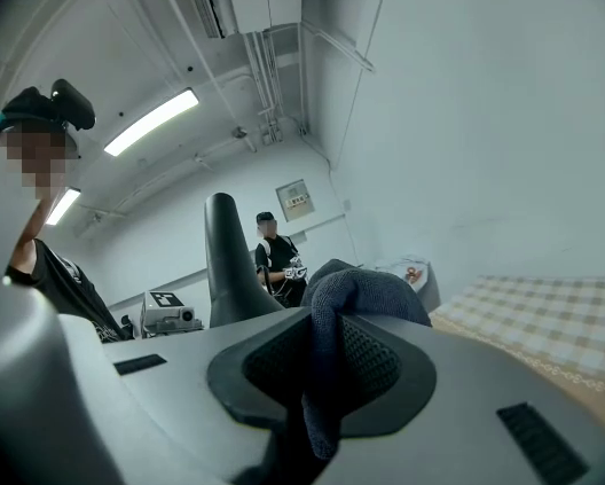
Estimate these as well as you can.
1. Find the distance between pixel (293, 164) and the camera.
About 259.1 cm.
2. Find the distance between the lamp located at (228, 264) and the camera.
About 15.3 cm.
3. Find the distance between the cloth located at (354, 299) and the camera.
About 10.0 cm.
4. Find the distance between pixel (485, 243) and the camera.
About 54.3 cm.
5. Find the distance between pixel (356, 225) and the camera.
About 230.8 cm.
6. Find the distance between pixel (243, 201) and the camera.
About 264.1 cm.
